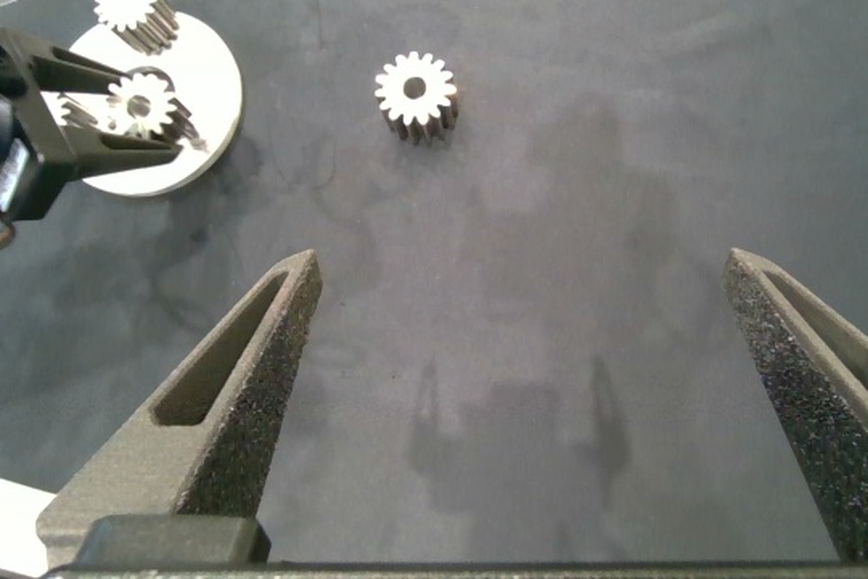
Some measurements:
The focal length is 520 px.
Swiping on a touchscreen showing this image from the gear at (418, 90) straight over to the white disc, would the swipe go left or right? Left
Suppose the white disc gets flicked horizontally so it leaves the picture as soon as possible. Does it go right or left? Left
